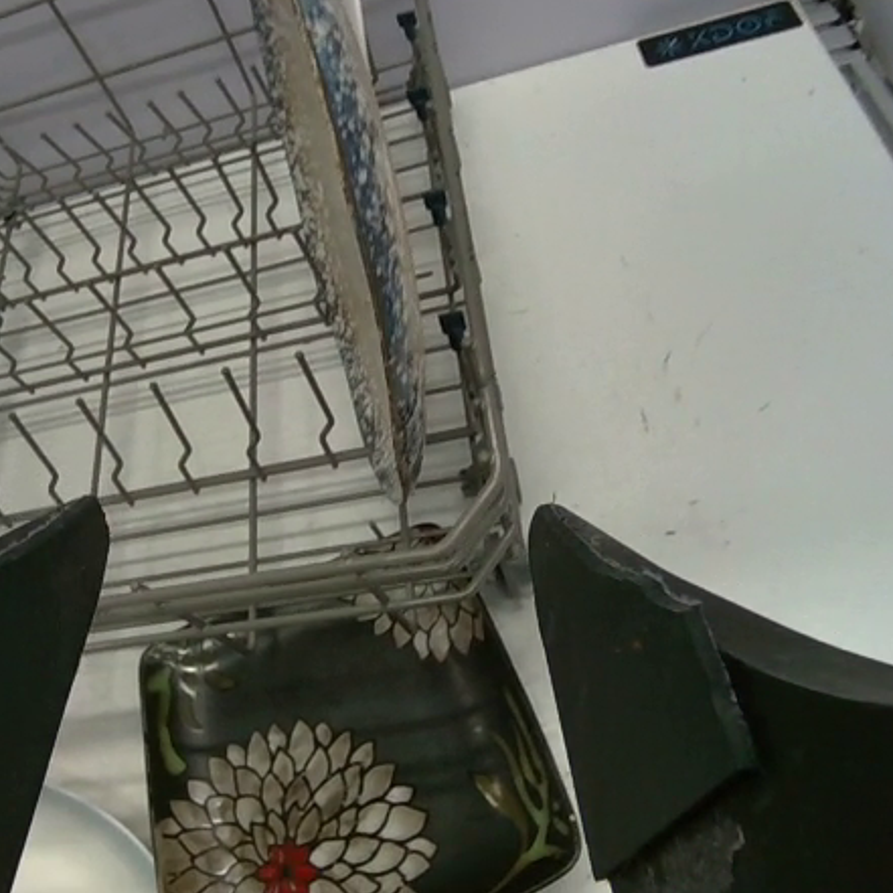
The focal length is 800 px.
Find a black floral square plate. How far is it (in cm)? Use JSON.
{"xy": [355, 762], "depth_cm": 39.4}
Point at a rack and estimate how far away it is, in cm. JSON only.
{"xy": [79, 377], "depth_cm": 56.5}
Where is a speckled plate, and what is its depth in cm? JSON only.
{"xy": [318, 73], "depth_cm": 23.3}
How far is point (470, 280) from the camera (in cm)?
35.3
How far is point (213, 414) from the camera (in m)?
0.544
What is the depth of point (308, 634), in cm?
44.2
